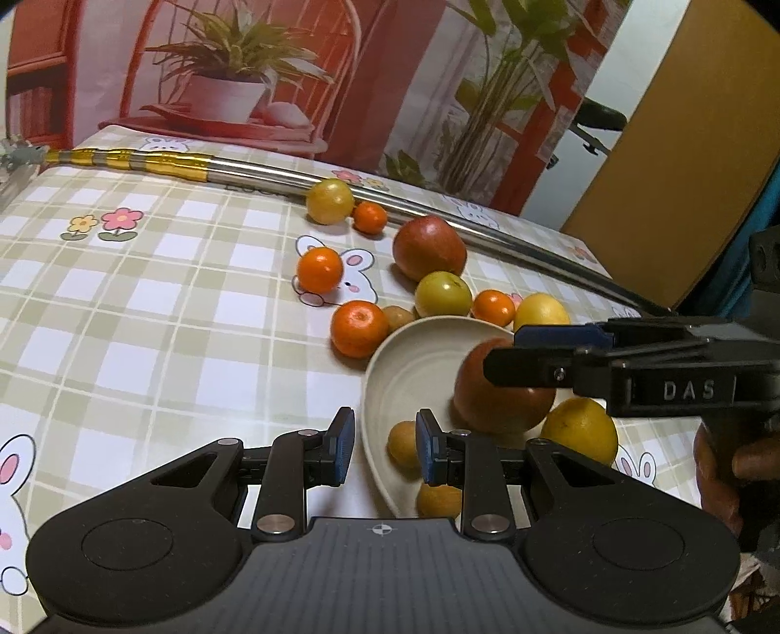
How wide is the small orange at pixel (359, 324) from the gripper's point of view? 3.6cm
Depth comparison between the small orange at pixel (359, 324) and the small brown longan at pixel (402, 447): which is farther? the small orange
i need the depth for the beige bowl 25.0cm
